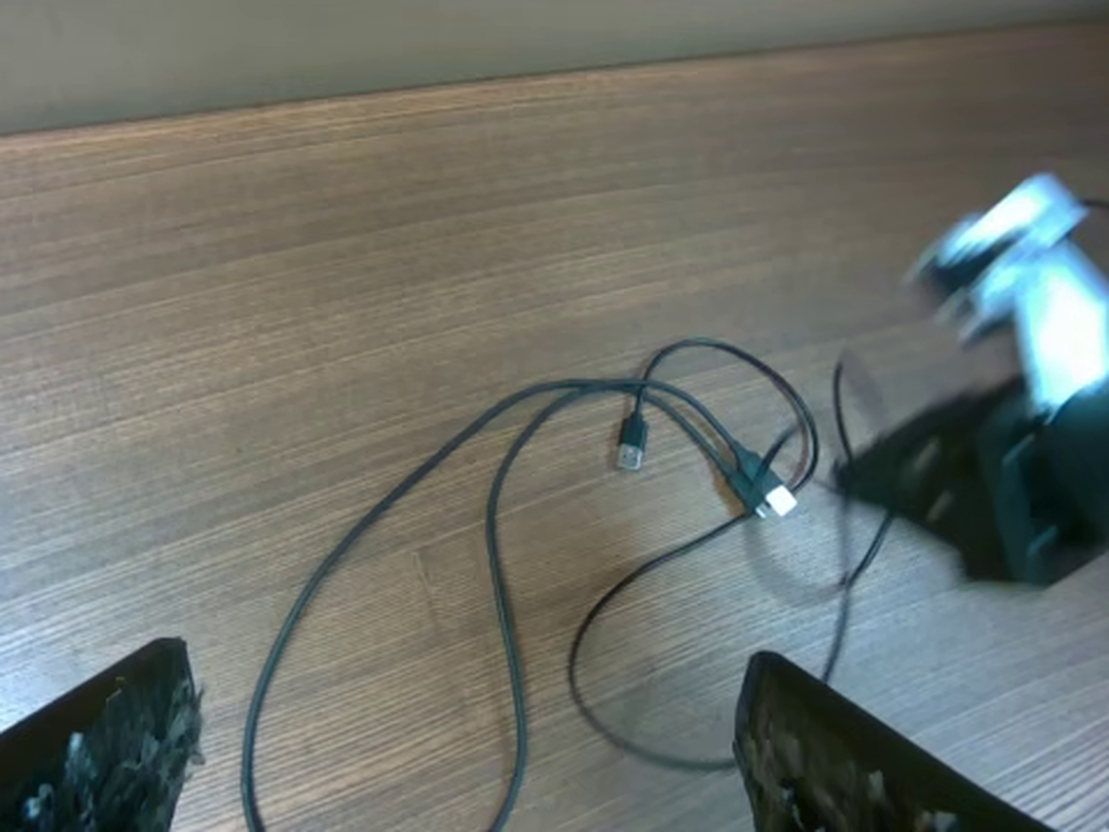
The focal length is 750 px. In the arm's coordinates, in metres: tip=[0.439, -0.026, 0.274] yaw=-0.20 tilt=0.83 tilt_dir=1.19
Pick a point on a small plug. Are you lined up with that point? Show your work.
Small plug: pixel (631, 428)
Going straight down, the gripper lands at: (358, 690)
Gap right in the image ~ 0.148 m
Gap up in the image ~ 0.144 m
Image right, in the arm's axes = (cos(yaw), sin(yaw)) = (cos(-0.20), sin(-0.20)) = (0.980, -0.199)
Image up, in the arm's axes = (-sin(yaw), cos(yaw)) = (0.199, 0.980)
Move = gap right * image right + gap up * image up = 0.148 * (0.980, -0.199) + 0.144 * (0.199, 0.980) = (0.174, 0.112) m
Goal = tip + move = (0.439, -0.026) + (0.174, 0.112) = (0.613, 0.086) m
Length of the move = sqrt(0.174**2 + 0.112**2) = 0.207 m
Lined up (within 0.02 m)? 0.207 >= 0.02, so no
